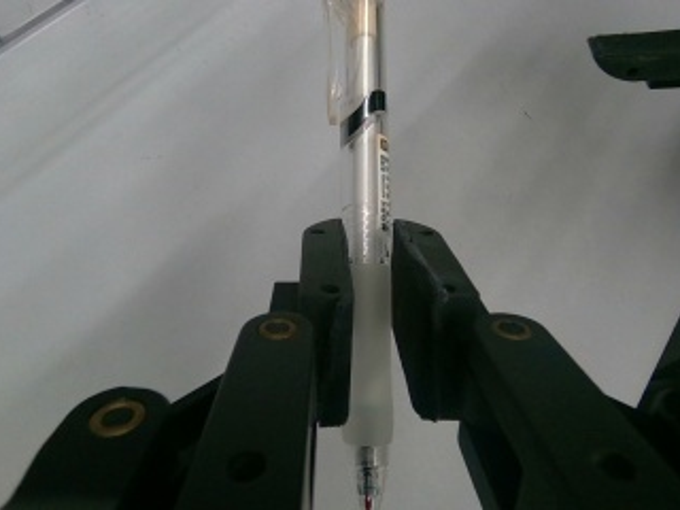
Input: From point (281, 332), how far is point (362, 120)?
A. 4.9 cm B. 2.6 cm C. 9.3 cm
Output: A. 4.9 cm
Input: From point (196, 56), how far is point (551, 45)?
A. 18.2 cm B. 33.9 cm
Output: A. 18.2 cm
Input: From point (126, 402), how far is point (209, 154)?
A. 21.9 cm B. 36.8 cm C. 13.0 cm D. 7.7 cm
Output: C. 13.0 cm
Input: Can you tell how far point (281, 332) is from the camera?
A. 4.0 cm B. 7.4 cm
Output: B. 7.4 cm
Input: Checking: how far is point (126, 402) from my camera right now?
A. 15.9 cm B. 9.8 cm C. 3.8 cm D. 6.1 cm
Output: D. 6.1 cm
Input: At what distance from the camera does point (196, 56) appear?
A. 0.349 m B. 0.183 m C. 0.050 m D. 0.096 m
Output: B. 0.183 m
